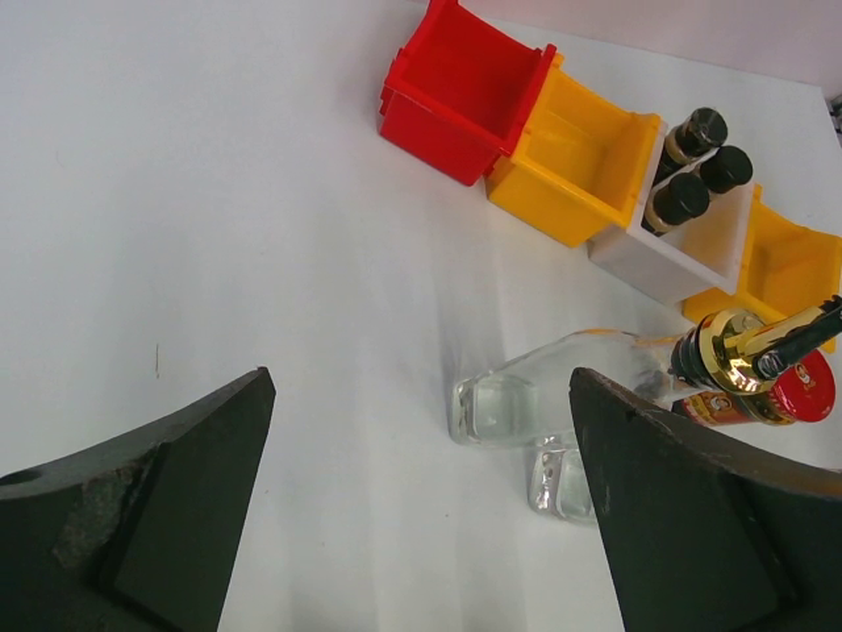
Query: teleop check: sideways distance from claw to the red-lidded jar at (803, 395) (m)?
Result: From here, 0.281 m to the right.
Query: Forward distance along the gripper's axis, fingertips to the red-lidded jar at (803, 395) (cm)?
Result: 11.3 cm or so.
